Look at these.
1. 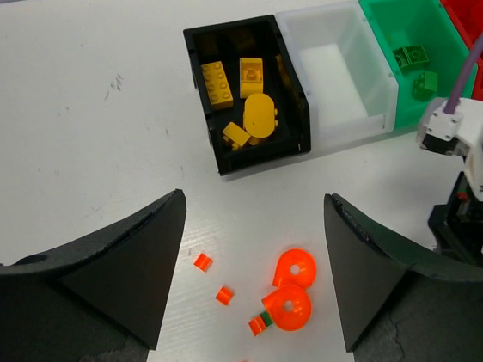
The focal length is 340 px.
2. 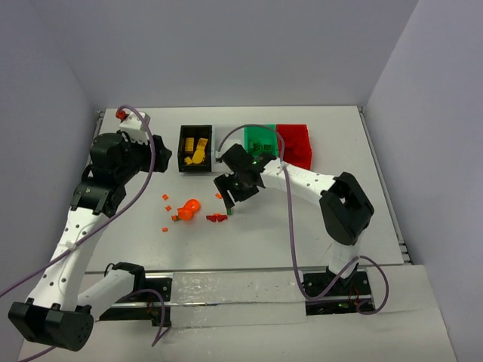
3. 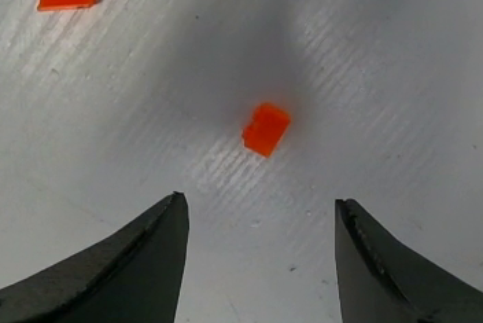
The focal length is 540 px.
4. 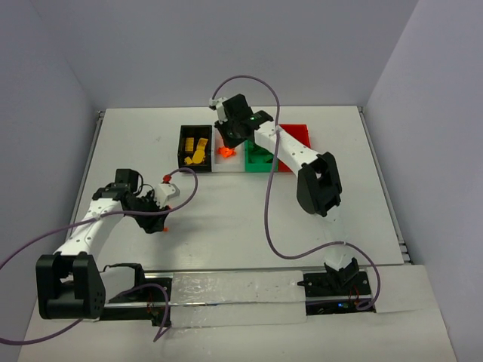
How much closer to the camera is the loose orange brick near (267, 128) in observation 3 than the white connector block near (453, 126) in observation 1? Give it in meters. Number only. 0.055
